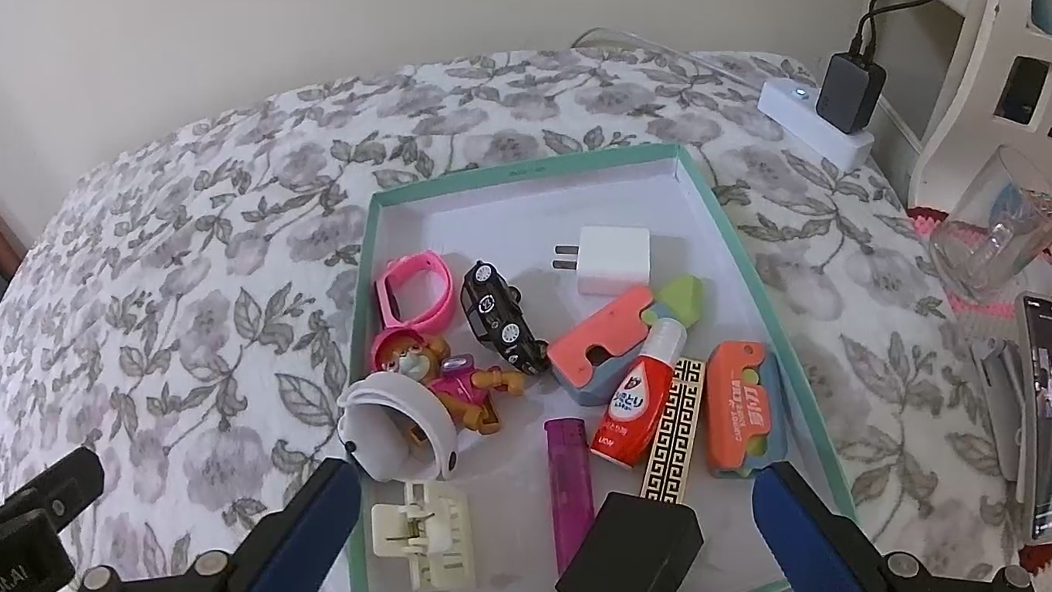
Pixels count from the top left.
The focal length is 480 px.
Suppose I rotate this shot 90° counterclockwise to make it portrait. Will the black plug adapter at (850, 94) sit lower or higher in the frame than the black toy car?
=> higher
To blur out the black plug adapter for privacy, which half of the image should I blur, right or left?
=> right
